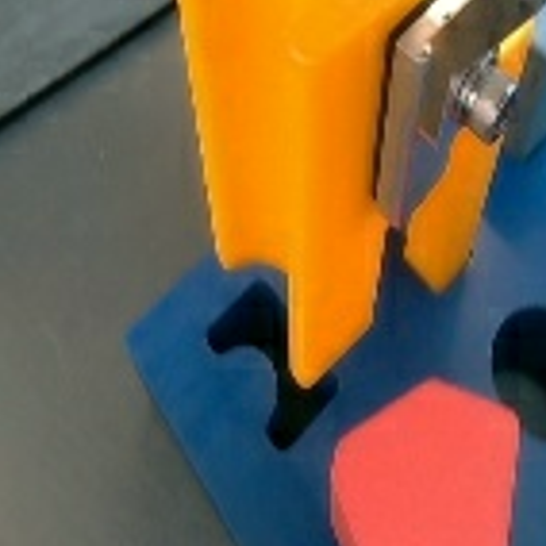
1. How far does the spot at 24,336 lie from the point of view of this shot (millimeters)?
About 310 mm.
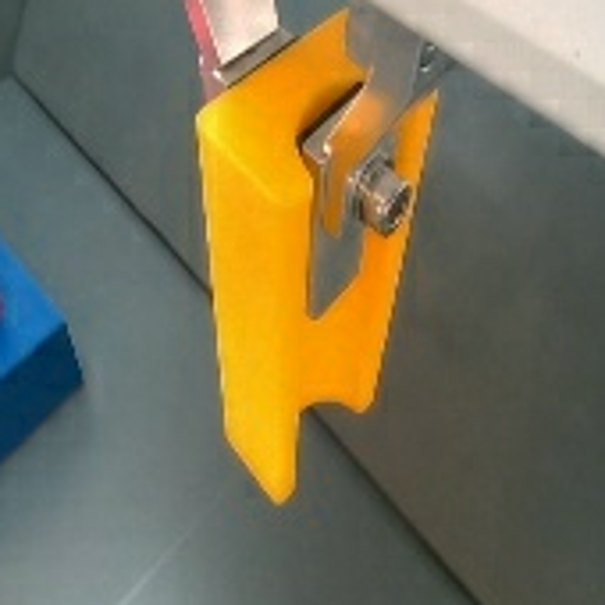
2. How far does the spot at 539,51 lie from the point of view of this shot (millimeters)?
About 69 mm.
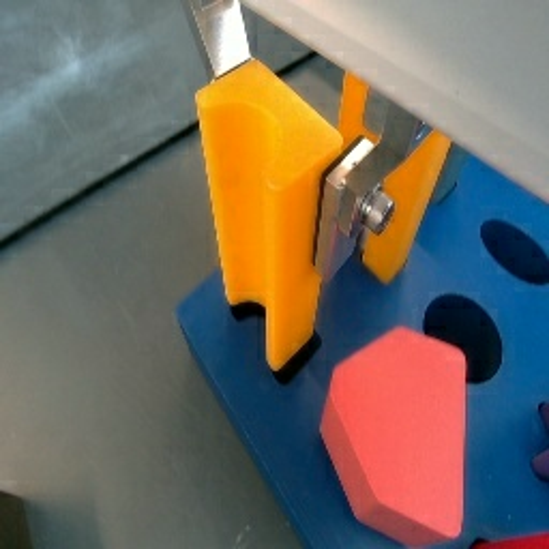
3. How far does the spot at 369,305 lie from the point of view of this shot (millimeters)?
About 201 mm.
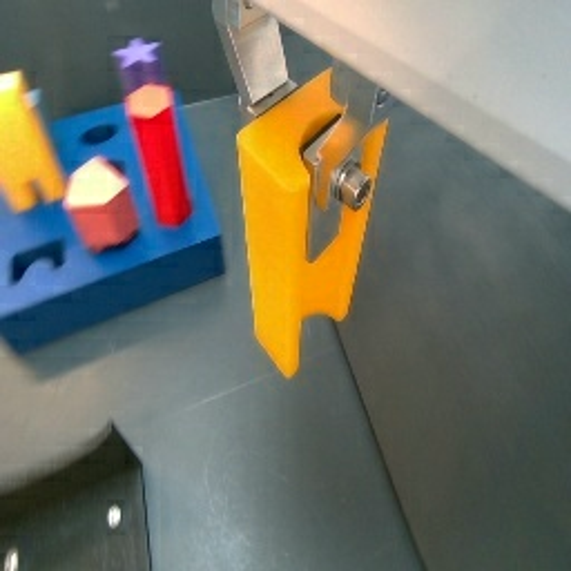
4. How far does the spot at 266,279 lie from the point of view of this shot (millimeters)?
About 159 mm.
